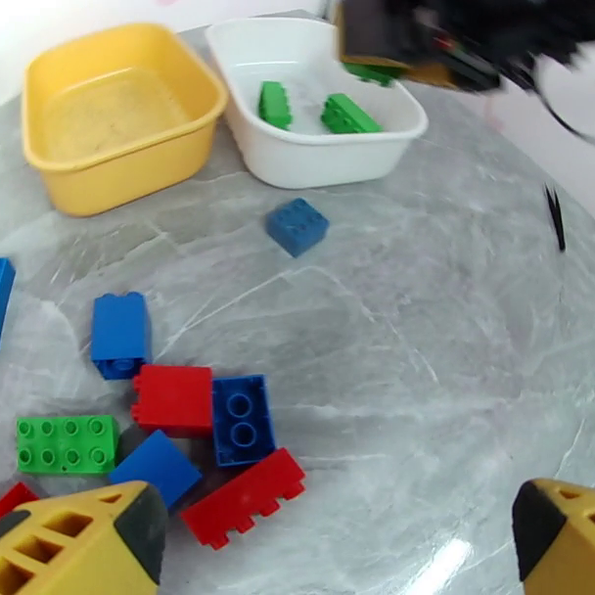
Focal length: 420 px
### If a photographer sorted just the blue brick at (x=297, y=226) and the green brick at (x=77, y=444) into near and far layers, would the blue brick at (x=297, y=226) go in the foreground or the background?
The background

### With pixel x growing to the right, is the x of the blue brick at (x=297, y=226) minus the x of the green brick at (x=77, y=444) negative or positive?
Positive

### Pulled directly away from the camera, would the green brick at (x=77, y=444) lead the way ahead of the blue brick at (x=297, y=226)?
No

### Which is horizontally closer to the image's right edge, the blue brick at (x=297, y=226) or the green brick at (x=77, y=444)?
The blue brick

